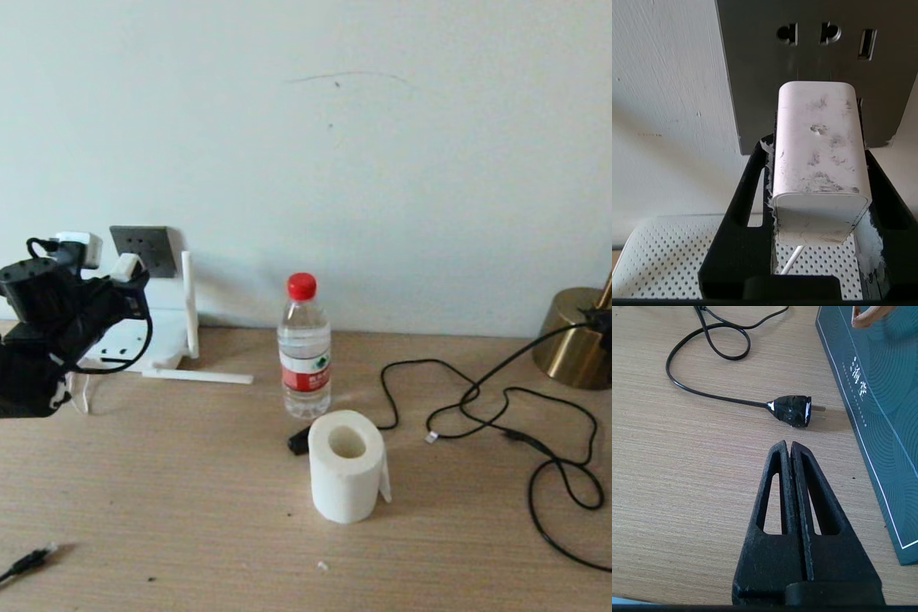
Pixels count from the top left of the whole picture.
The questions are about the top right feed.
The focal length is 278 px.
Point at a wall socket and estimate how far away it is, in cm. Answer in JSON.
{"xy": [826, 47], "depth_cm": 11.5}
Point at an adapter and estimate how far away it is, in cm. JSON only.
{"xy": [819, 153], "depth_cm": 9.0}
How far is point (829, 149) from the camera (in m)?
0.091
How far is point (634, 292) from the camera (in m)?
0.166
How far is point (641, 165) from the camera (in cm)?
17.1
